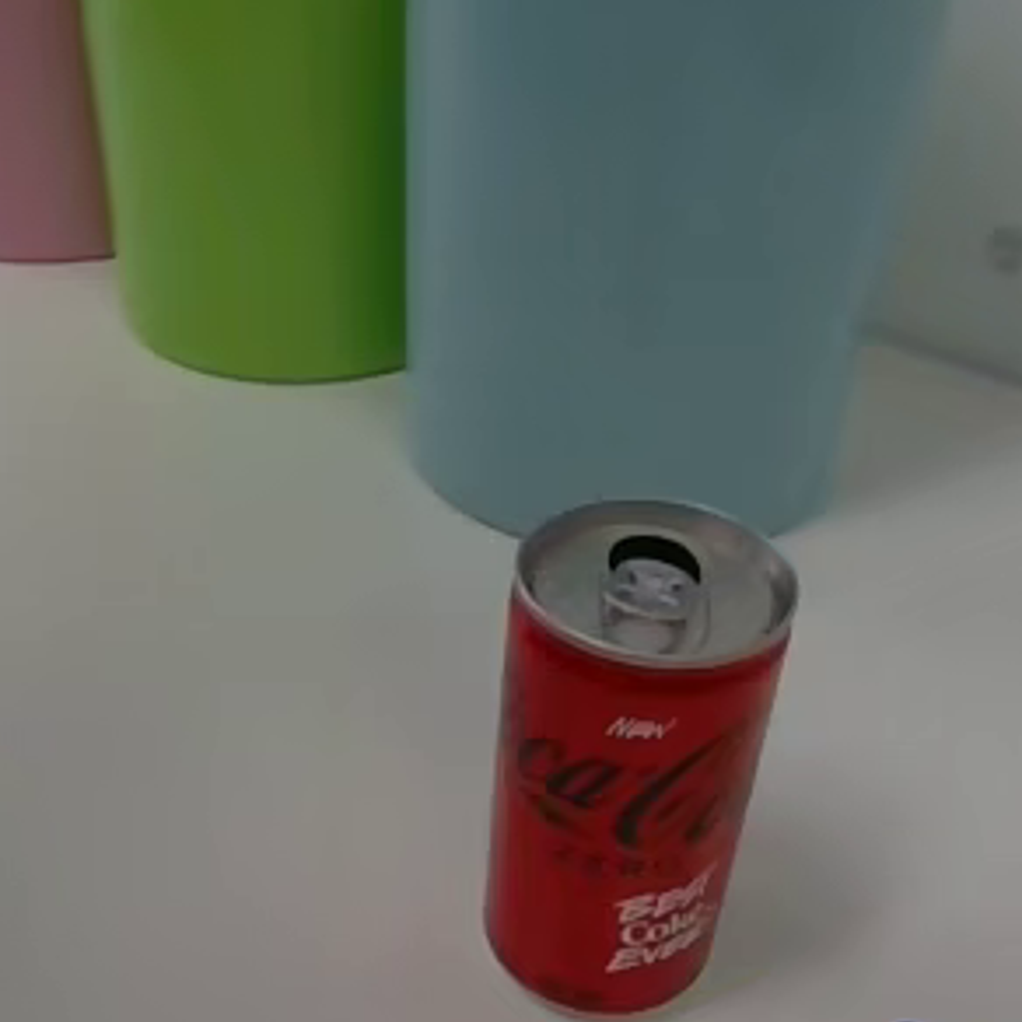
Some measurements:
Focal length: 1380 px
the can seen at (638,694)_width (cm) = 4.9
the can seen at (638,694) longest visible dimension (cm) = 10.9
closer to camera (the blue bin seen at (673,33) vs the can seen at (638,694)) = can
